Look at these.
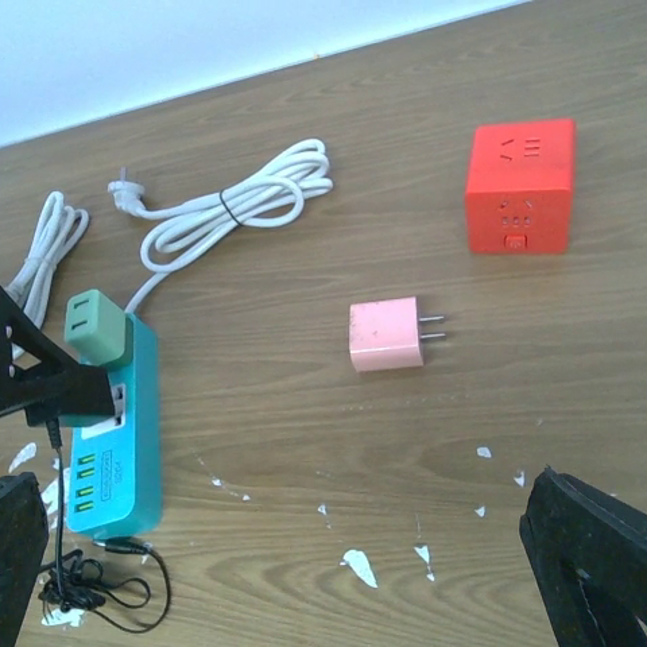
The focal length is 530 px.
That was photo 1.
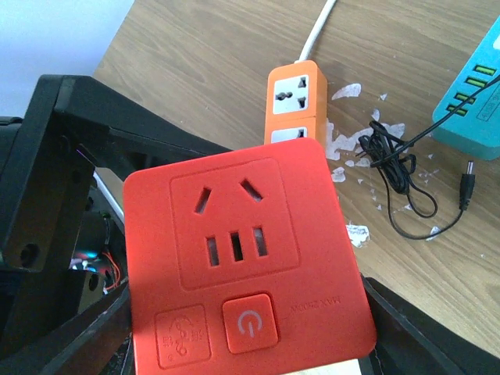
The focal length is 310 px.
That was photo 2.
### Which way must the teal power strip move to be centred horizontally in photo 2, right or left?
left

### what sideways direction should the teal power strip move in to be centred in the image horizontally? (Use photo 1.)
right

